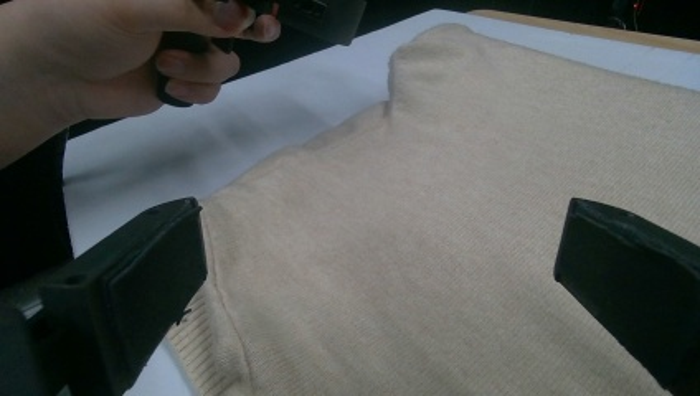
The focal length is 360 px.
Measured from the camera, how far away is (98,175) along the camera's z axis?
0.277m

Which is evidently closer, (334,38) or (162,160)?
(334,38)

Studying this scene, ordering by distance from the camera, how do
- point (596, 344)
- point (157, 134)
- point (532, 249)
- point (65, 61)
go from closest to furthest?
point (596, 344) → point (532, 249) → point (65, 61) → point (157, 134)

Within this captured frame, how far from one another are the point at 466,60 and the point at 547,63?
0.180 feet

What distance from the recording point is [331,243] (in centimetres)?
17.8

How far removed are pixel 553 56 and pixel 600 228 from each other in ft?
0.741

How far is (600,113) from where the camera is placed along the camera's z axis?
0.207m

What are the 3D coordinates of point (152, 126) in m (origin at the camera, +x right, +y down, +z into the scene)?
(-0.183, -0.067, 0.332)

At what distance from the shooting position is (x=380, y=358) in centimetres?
13.7

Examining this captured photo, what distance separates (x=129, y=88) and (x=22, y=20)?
0.054m

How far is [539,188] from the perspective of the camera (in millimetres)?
178

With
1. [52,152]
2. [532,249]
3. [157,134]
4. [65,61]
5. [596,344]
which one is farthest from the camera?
[157,134]

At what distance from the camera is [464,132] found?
217 millimetres

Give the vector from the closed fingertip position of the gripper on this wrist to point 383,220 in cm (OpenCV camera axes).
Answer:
(0.9, 0.5, 7.1)

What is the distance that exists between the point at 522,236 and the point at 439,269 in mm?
40

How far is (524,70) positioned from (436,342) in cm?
20.3

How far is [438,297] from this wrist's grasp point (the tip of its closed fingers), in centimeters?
6.2

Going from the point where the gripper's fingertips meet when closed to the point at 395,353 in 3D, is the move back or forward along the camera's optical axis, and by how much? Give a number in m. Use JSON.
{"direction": "forward", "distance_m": 0.026}

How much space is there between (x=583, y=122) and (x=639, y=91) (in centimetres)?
4.2

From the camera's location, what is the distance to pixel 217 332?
153 millimetres

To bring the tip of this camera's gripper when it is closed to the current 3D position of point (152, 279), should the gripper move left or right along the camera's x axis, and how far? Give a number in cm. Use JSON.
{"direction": "left", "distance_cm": 4.6}

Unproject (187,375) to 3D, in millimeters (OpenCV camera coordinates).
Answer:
(-65, 71, 142)

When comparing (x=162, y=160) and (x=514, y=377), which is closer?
(x=514, y=377)

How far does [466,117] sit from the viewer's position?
0.226m

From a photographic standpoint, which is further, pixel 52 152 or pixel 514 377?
pixel 52 152

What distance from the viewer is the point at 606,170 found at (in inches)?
7.05

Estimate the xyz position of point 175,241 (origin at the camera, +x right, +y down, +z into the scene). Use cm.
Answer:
(-3.7, 0.9, 7.6)
